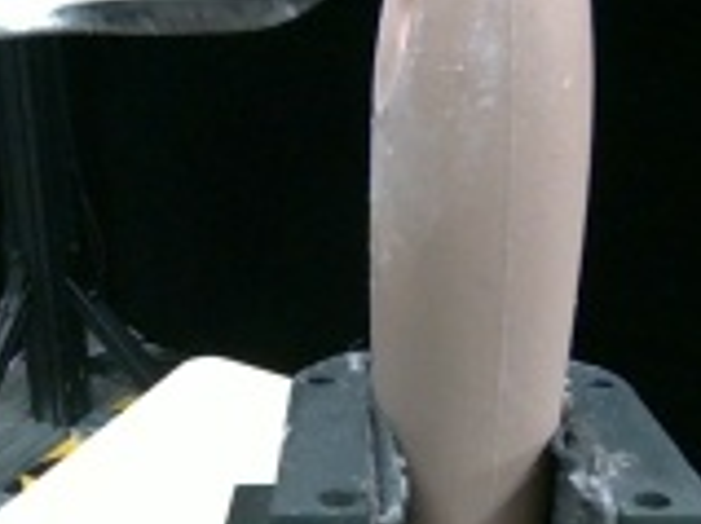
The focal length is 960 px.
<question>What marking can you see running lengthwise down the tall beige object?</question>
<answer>A thin, straight seam-like line runs down its length.</answer>
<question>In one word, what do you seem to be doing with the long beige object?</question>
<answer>Holding</answer>
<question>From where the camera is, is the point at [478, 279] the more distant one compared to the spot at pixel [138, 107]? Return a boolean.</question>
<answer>false</answer>
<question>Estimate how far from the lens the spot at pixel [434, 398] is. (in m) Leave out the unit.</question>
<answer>0.087</answer>
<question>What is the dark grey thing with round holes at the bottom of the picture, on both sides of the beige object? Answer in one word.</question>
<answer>Gripper</answer>
